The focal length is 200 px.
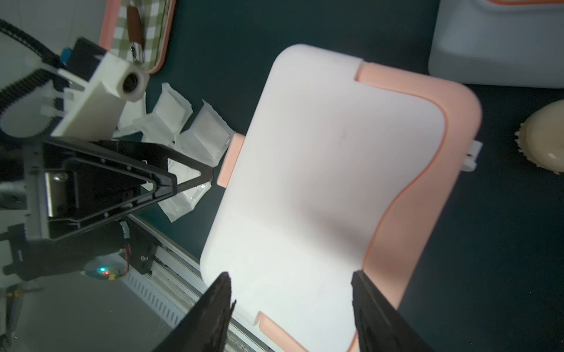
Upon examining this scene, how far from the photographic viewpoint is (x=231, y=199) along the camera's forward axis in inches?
6.97

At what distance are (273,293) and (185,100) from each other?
0.389 m

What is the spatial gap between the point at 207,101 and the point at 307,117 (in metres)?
0.303

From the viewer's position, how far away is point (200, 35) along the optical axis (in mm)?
406

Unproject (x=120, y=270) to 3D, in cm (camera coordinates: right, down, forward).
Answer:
(-35.2, 19.3, 42.0)

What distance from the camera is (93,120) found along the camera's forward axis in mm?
169

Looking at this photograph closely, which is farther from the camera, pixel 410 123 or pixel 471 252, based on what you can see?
pixel 471 252

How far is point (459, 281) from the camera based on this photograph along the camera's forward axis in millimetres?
239

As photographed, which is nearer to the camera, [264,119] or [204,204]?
[264,119]

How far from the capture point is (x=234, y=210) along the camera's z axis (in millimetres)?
176

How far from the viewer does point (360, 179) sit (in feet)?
0.460

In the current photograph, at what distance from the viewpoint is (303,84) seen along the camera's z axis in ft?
0.522

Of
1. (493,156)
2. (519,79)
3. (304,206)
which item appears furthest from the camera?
(493,156)

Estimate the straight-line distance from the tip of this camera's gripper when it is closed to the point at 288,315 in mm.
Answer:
80

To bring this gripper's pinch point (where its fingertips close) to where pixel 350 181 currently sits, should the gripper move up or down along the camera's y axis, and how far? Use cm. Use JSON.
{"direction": "up", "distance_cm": 4.5}

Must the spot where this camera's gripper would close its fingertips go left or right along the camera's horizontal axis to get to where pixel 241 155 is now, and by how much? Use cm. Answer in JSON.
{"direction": "left", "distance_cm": 4.0}

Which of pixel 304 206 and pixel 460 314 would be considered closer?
pixel 304 206

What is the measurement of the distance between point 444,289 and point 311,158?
0.244 m

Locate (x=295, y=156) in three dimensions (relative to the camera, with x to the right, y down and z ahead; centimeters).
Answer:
(0.8, -1.3, 15.8)

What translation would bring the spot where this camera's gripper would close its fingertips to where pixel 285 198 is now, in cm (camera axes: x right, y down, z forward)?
(-0.1, -3.2, 6.5)

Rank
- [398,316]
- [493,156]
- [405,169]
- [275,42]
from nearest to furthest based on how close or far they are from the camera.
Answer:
[398,316], [405,169], [493,156], [275,42]

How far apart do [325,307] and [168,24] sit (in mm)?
555

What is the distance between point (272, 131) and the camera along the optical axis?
167 millimetres

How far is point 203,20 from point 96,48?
306mm

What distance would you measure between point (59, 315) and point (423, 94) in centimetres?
85.3

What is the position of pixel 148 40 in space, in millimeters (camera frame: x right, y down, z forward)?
(-311, -278, 443)

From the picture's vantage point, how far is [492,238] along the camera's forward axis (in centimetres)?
23.2
